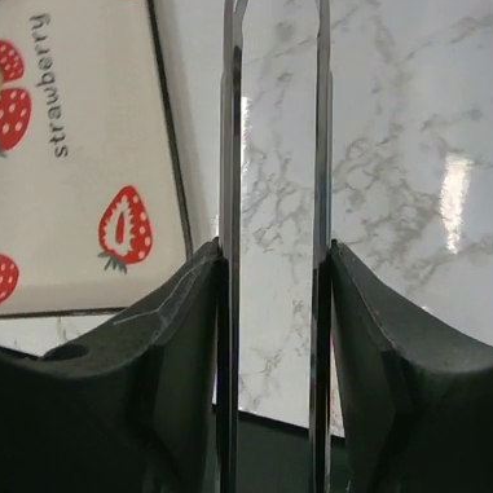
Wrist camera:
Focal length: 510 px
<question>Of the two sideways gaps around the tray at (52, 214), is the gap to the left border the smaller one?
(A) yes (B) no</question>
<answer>(A) yes</answer>
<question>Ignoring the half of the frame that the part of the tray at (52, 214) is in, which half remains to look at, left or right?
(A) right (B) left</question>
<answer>(A) right</answer>
